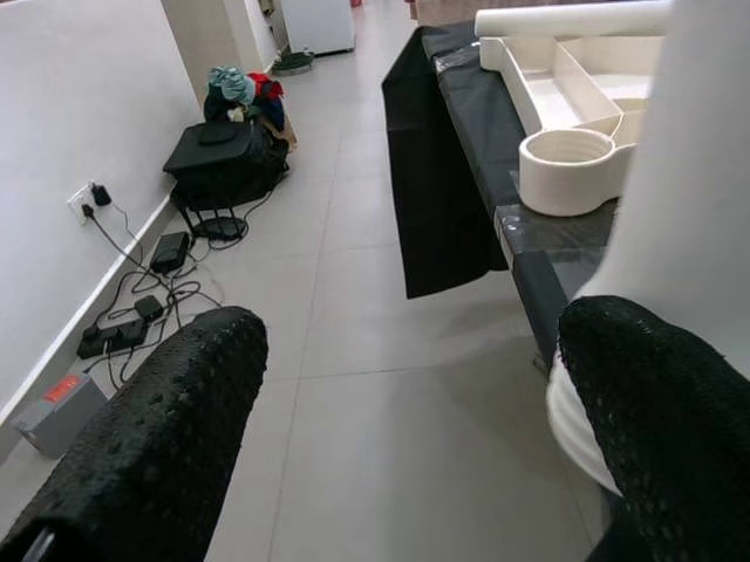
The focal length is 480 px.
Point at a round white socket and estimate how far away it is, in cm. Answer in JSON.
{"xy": [568, 171], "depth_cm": 33.9}
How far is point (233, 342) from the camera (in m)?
0.08
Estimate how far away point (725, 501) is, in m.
0.06
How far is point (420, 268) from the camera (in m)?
0.99
